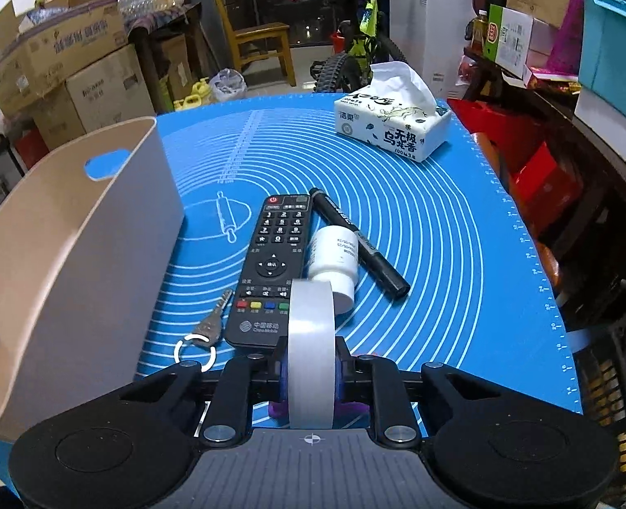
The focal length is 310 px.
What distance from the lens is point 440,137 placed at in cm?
35.3

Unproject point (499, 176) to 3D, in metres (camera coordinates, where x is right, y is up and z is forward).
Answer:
(0.382, 0.166, 0.536)

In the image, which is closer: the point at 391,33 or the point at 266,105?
the point at 266,105

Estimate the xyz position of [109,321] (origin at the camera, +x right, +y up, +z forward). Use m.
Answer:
(-0.133, -0.042, 0.165)

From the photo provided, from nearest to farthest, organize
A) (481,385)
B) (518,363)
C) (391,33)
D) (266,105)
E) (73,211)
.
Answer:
(481,385), (518,363), (73,211), (266,105), (391,33)

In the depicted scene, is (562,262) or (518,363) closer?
(518,363)

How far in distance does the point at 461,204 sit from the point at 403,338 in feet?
0.559

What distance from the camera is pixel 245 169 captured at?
365mm

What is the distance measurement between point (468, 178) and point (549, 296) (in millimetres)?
170

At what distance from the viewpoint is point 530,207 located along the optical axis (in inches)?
25.59

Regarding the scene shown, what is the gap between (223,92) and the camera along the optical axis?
1.519 m

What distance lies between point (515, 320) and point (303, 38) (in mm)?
3223

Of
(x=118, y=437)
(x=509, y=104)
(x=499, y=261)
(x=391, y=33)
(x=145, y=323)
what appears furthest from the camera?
(x=391, y=33)

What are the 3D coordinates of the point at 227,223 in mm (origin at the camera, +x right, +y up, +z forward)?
(-87, 32, 304)

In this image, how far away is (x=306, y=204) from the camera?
0.288 meters

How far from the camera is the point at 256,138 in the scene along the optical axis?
419 millimetres

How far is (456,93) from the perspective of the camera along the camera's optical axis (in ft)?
3.816

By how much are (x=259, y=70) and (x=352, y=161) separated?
7.483ft

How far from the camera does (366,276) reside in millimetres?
247

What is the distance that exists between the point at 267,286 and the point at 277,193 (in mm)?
139

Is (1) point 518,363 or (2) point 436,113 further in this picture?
(2) point 436,113

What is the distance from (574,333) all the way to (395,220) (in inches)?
26.78

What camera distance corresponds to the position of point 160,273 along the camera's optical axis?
0.798 feet
